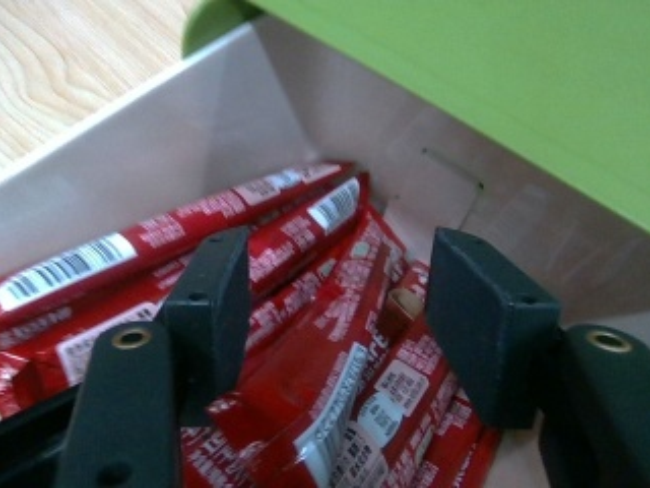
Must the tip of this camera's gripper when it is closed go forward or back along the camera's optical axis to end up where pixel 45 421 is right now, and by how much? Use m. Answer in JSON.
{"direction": "back", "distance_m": 0.051}

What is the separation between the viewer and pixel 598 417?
5.7 centimetres

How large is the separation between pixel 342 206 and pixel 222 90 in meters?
0.07

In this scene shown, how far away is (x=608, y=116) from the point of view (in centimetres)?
11.2

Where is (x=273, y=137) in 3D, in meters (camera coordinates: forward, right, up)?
(0.176, -0.021, 0.043)

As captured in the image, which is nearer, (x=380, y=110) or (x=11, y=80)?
(x=380, y=110)

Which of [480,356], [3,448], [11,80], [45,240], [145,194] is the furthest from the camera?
[11,80]

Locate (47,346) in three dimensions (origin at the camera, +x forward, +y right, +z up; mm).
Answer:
(92, -60, -22)

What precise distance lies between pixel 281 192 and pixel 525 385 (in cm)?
11.0

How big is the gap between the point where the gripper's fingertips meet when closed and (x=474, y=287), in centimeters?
4.0

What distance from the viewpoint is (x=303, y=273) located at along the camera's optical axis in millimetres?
155

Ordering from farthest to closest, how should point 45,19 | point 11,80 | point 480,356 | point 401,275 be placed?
point 45,19 > point 11,80 > point 401,275 > point 480,356

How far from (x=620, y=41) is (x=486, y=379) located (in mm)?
113

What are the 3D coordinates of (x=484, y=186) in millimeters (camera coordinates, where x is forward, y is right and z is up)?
(155, 54, 20)

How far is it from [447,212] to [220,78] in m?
0.10

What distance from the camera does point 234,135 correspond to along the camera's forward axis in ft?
0.52

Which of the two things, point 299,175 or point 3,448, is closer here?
point 3,448

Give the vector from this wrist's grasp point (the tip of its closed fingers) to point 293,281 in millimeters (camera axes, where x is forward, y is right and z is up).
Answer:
(38, -12, -4)

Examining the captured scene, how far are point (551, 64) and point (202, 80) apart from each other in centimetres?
9.8

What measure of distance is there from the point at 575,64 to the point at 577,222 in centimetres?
4.5

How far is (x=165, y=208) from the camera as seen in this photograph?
0.15 metres

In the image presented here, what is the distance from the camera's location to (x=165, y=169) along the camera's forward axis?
0.465 ft

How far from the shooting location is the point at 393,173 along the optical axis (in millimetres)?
182

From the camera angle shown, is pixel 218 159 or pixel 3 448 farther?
pixel 218 159

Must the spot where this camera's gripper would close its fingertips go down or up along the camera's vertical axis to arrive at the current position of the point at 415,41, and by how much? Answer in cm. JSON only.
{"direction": "up", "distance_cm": 6.3}

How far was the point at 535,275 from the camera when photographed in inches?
6.52

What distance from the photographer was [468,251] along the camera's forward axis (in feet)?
0.29
